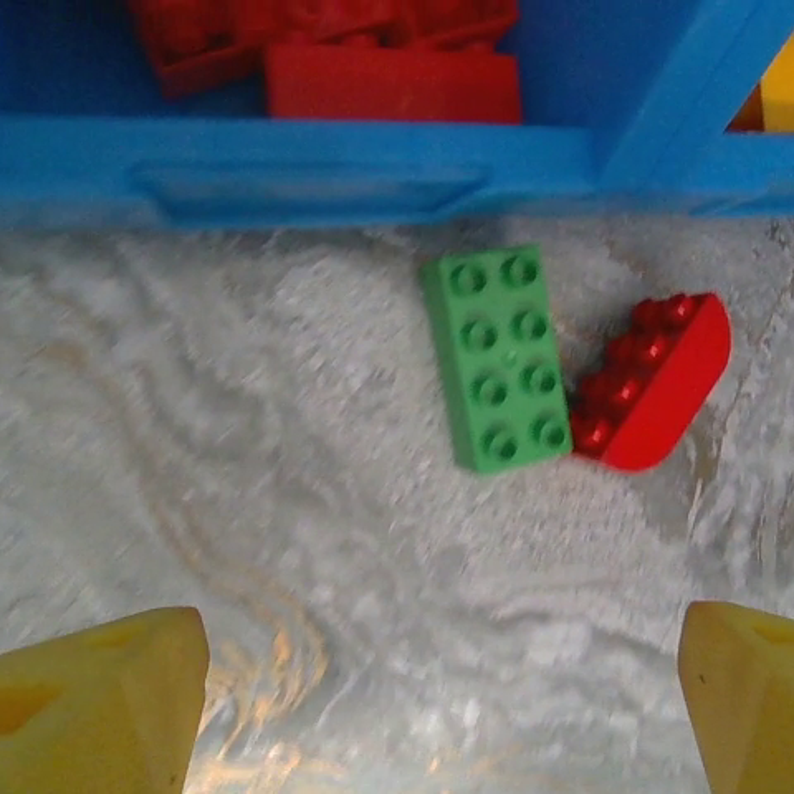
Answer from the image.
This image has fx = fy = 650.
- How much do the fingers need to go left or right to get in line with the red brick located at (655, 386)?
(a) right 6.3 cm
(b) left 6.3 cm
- a
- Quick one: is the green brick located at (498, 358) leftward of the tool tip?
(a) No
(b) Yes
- a
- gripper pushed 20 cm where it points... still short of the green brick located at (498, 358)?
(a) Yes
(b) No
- b
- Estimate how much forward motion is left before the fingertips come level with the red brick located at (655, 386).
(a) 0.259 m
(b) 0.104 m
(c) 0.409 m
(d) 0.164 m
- b
